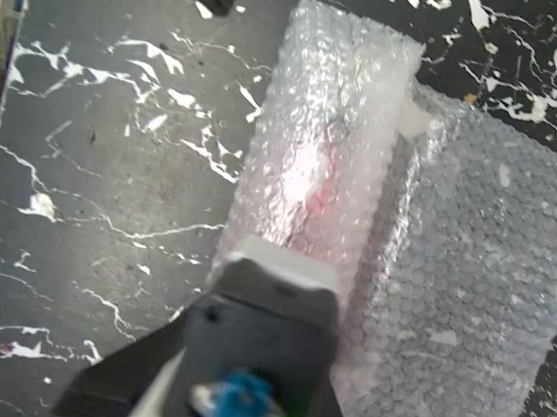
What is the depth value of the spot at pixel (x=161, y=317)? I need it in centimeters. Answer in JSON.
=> {"result_cm": 29}
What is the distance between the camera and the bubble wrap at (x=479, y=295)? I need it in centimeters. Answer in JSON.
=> {"result_cm": 26}
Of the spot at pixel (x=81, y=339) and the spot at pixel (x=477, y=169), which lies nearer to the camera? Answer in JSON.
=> {"result": "spot at pixel (x=477, y=169)"}
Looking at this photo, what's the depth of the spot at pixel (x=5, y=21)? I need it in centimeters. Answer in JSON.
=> {"result_cm": 29}
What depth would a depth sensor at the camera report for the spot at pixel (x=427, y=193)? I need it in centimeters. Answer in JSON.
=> {"result_cm": 26}
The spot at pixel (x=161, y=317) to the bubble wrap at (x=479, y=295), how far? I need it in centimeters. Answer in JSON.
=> {"result_cm": 21}
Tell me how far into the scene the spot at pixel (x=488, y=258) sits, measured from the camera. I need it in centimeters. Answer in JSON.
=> {"result_cm": 25}
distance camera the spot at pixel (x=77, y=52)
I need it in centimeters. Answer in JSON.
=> {"result_cm": 28}
